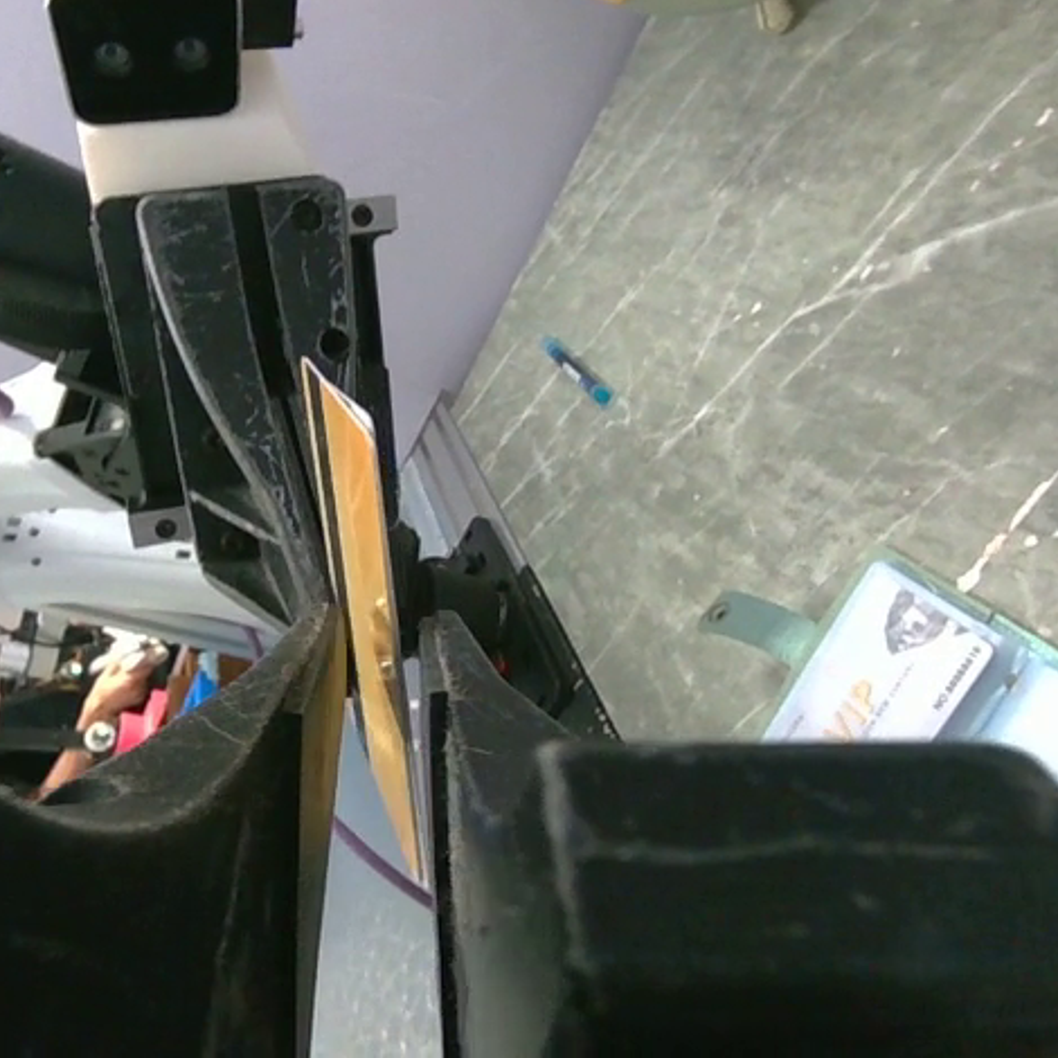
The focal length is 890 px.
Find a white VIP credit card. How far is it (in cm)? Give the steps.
Pixel: (899, 658)
Opposite edges: (819, 646), (942, 726)
Span in the image = √((942 − 819)² + (726 − 646)²) = 147 px
Physical span ≈ 5.5 cm
Distance = focal length × physical span / span in the image = 890 × 5.5 / 147 = 33.3 cm
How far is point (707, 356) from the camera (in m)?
0.481
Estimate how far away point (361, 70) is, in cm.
67.0
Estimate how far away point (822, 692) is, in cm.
33.7
